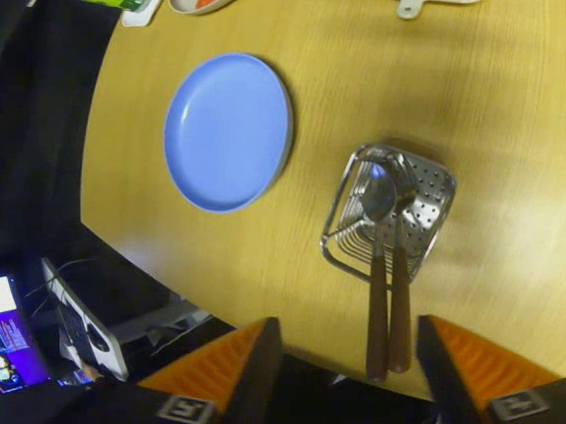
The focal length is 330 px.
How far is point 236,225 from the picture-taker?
0.393 m

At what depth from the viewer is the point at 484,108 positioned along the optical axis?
22.8 centimetres

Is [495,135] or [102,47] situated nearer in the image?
[495,135]

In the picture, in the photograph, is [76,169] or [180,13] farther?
[76,169]

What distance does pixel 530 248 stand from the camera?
0.219 m

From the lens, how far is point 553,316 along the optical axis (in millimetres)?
207

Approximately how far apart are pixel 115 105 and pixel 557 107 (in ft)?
2.211

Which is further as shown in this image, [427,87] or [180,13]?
[180,13]

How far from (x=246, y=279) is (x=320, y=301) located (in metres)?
0.104

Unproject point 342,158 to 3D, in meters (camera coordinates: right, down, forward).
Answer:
(0.057, -0.060, 0.307)

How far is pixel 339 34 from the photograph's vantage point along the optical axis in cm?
29.4

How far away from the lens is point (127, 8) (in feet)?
1.535

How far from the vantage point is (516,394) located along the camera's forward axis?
58 mm

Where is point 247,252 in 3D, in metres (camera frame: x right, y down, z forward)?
(-0.044, 0.056, 0.389)

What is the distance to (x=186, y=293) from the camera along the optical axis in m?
0.480

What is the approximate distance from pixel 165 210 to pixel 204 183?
0.106 m

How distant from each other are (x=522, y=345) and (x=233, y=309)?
1.147 ft

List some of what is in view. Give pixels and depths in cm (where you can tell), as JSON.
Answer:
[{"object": "wire cutlery holder", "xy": [391, 213]}, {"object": "table", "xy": [552, 127], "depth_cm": 19.6}, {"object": "bare blue plate", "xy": [227, 130], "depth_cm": 38.2}, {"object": "spoon", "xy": [376, 265]}]
